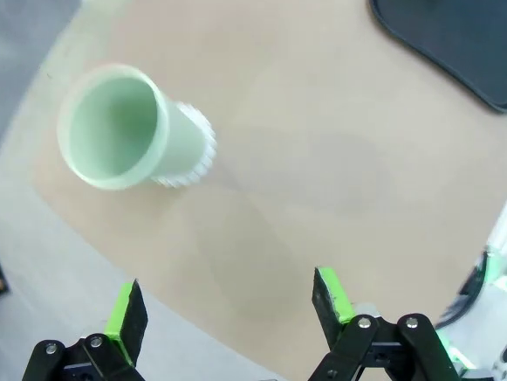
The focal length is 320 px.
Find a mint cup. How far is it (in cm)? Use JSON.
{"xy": [125, 136], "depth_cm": 28.2}
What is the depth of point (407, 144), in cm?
31.9
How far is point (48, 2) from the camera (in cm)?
138.5
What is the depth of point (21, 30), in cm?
139.9
